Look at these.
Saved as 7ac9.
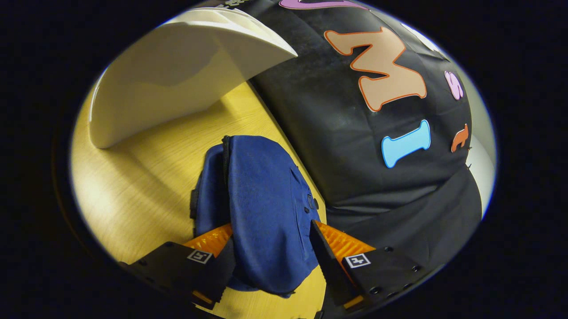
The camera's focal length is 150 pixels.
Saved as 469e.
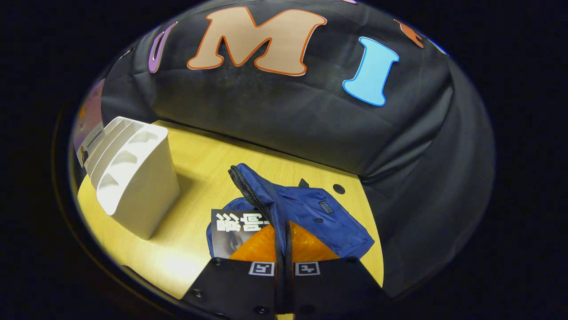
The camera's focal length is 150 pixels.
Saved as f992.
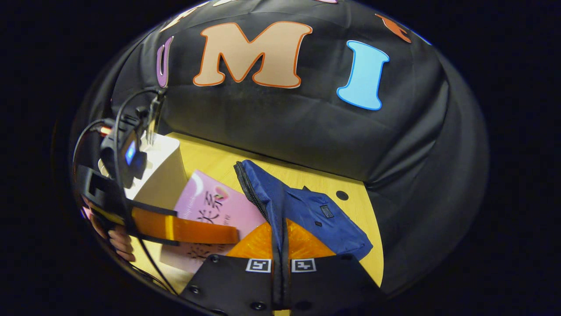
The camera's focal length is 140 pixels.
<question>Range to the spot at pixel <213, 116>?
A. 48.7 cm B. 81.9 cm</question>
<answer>A.</answer>
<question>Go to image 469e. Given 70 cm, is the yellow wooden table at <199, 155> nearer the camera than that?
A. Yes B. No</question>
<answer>A.</answer>
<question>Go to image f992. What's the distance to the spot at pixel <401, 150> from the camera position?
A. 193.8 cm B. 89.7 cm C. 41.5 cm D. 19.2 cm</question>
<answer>C.</answer>
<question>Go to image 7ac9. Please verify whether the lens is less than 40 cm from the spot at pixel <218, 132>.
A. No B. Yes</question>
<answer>B.</answer>
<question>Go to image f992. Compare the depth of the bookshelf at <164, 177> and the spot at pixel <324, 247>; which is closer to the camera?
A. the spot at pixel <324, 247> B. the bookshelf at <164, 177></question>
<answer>A.</answer>
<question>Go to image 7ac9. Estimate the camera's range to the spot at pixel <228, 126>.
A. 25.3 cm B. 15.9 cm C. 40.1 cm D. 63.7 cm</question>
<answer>A.</answer>
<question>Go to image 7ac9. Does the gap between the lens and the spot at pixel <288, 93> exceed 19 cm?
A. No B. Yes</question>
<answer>B.</answer>
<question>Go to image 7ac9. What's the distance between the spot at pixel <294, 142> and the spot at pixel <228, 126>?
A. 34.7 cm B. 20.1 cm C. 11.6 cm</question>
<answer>A.</answer>
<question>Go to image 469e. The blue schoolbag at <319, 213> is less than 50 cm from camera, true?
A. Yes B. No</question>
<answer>A.</answer>
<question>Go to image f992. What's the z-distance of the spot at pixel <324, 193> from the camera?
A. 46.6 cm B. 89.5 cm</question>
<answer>A.</answer>
